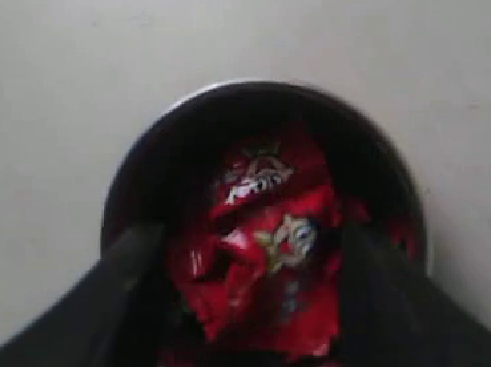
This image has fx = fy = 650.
Q1. Sideways, where's the small steel cup @ <166, 148> compared to the fingertips? Tell me briefly.
A1. For the small steel cup @ <166, 148>: 0.019 m to the left.

Q2. how far do the fingers have to go forward to get to the small steel cup @ <166, 148>
Tell me briefly.
A2. Something like 0.031 m.

Q3. From the gripper's perspective, how far above or below its aim is the small steel cup @ <166, 148>? Answer in a sentence.
A3. I'd say 0.009 m up.

